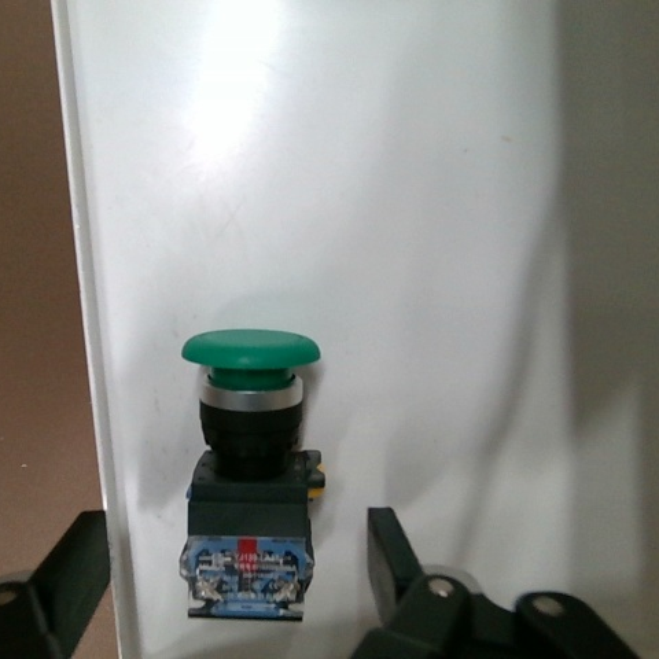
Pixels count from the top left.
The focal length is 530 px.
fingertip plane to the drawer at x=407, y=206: 1.1 centimeters
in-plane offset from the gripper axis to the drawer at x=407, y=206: right by 5.2 centimeters and up by 9.8 centimeters
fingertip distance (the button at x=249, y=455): 3.1 centimeters
